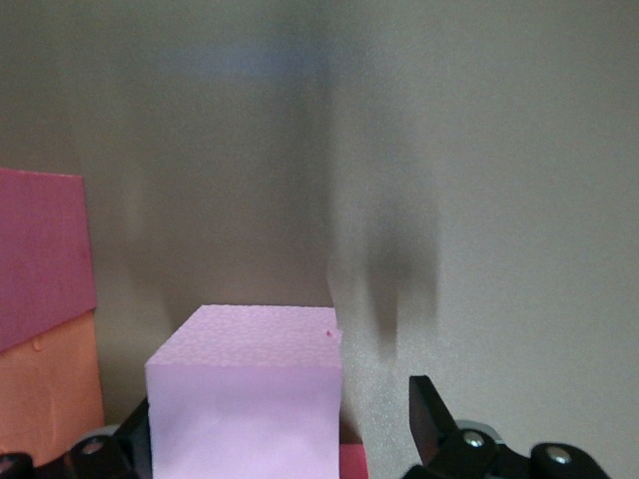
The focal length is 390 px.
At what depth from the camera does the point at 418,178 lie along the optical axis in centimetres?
17.0

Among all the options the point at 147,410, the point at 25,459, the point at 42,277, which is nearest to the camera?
the point at 25,459

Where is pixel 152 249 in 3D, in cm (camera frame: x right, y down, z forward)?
(-7.6, 0.4, 17.3)

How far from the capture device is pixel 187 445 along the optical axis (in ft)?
0.391

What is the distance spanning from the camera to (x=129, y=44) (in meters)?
0.164

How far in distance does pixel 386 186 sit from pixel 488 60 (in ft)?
0.226

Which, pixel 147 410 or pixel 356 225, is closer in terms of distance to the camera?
pixel 147 410

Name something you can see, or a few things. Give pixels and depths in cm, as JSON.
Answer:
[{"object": "pink block", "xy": [245, 399], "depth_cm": 11.8}]

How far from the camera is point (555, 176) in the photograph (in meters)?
0.170

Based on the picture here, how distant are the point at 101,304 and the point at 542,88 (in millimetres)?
219

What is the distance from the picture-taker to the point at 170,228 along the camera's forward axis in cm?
17.2

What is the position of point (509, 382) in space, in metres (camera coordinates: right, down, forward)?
(0.088, 0.066, 0.179)

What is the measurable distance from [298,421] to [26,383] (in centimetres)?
9.8

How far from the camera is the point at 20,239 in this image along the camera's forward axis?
132 millimetres

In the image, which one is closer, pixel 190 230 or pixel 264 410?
pixel 264 410

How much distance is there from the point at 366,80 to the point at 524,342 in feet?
0.455

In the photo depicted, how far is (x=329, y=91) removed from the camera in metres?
0.166

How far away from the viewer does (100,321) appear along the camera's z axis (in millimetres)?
176
